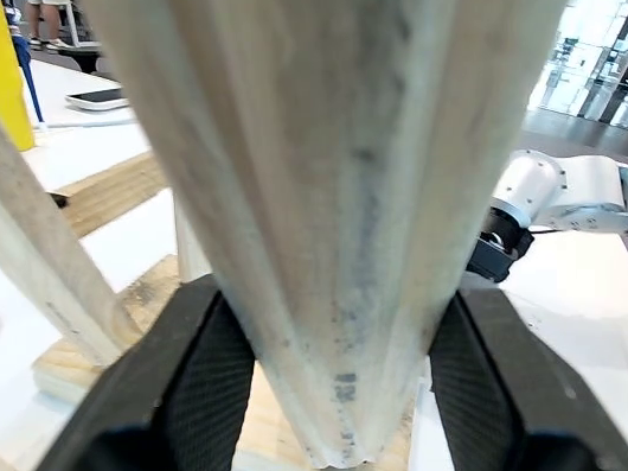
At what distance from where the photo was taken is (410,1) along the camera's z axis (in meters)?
0.036

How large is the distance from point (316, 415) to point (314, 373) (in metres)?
0.024

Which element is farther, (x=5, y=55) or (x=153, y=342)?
(x=5, y=55)

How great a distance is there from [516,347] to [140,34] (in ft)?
0.224

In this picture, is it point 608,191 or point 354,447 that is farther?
point 608,191

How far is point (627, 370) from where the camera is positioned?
31.2cm

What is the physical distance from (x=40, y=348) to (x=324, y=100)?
0.319m

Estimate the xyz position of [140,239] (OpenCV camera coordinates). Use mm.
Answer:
(-180, 4, 386)

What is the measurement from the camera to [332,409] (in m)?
0.093

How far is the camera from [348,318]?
0.067 metres

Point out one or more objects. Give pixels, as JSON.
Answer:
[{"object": "leaning leg", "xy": [307, 176]}]

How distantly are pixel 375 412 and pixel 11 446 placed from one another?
0.239m

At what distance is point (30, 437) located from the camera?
220 millimetres

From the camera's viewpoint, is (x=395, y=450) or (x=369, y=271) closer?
(x=369, y=271)

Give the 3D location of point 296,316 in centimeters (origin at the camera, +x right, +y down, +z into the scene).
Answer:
(-0.3, 1.6, 6.9)

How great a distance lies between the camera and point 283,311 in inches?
2.71

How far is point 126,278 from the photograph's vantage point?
1.117 ft

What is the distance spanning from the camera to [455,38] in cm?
3.9
